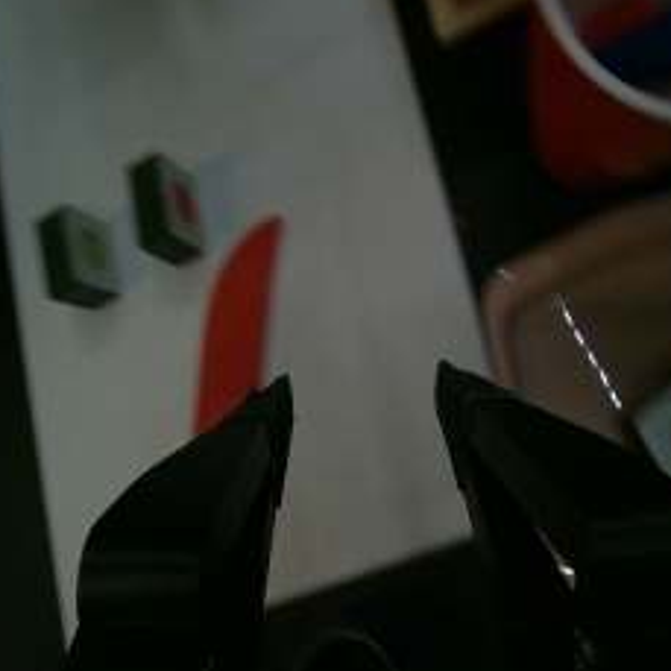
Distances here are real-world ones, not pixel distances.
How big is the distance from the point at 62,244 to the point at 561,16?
0.25 m

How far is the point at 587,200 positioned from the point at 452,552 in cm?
14.6

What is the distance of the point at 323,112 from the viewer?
25.9 centimetres

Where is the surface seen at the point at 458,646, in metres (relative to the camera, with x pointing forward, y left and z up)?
(0.219, -0.060, -0.113)

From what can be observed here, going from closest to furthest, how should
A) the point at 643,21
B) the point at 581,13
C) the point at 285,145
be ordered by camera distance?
the point at 643,21, the point at 581,13, the point at 285,145

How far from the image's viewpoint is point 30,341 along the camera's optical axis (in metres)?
0.29

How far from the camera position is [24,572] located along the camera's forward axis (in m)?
0.28

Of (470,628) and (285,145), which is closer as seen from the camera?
(470,628)

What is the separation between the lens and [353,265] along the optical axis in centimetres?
24.8

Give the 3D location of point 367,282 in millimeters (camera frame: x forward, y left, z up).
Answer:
(245, -17, 21)

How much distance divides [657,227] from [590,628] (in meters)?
0.19

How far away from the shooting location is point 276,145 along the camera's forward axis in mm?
265

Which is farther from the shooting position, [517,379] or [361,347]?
[361,347]

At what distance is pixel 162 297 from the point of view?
27.4 cm

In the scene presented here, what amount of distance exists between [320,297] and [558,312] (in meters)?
0.12

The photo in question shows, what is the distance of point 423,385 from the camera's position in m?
0.23

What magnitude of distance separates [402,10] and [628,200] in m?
0.14

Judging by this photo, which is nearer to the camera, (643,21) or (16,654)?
(643,21)

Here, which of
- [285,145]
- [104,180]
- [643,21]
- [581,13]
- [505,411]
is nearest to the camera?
[505,411]

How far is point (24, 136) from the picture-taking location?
0.31 meters

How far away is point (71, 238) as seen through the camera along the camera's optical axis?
0.25 metres

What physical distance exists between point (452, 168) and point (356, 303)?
0.07 meters

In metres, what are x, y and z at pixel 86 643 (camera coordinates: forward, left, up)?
(0.069, 0.038, -0.035)
